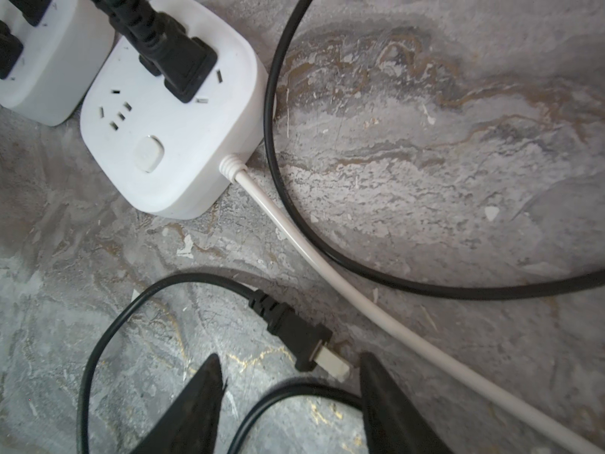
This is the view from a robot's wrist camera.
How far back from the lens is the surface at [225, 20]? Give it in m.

About 0.162 m from the camera.

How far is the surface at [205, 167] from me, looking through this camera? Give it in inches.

About 4.8 in.

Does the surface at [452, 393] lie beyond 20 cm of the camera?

Nope

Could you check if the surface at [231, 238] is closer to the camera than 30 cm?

Yep

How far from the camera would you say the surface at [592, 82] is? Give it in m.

Around 0.107 m.

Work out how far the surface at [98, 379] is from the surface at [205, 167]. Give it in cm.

Around 15.1 cm, point to point.

